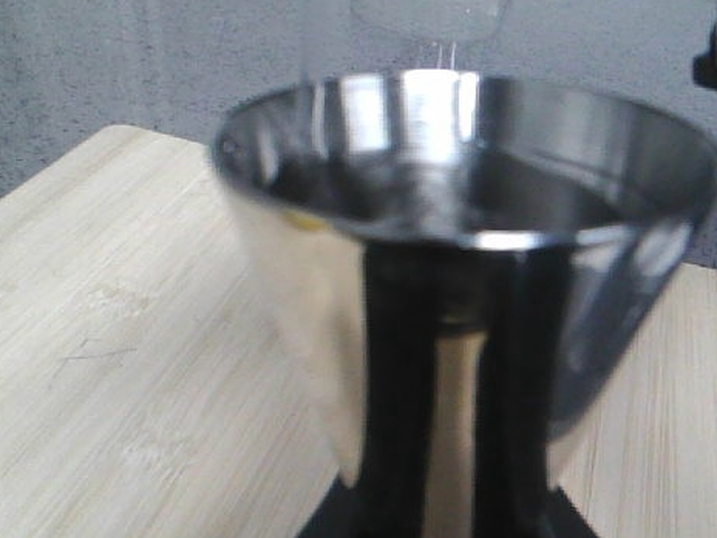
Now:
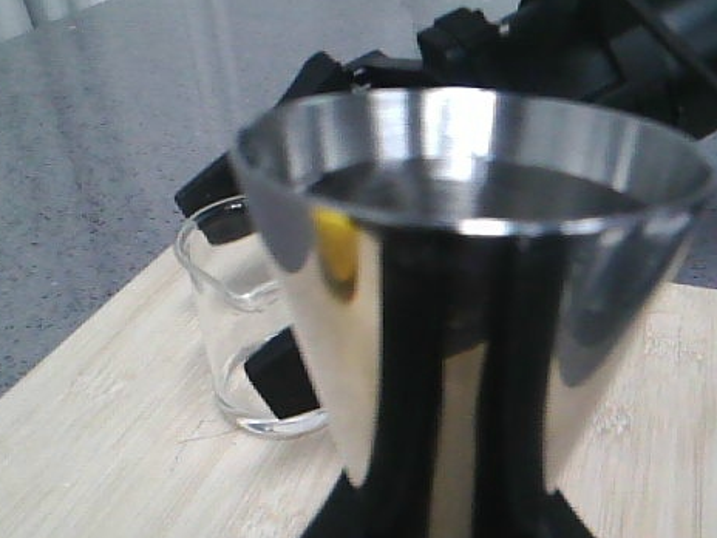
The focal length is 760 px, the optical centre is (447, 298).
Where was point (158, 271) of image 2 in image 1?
[50, 179]
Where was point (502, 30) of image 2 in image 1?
moved
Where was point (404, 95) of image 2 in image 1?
moved
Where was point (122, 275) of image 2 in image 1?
[10, 182]
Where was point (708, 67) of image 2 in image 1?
moved
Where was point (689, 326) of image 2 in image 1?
hidden
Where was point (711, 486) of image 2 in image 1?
[606, 435]
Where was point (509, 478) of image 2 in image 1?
on the gripper
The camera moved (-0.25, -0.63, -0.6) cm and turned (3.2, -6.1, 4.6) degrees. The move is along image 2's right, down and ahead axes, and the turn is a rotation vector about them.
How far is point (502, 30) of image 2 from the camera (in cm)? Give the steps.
Match in image 1: it moved, so can't triangulate
Depth ≈ 22.2 cm
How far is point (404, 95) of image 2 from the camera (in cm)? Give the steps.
Match in image 1: it moved, so can't triangulate
Depth ≈ 8.5 cm
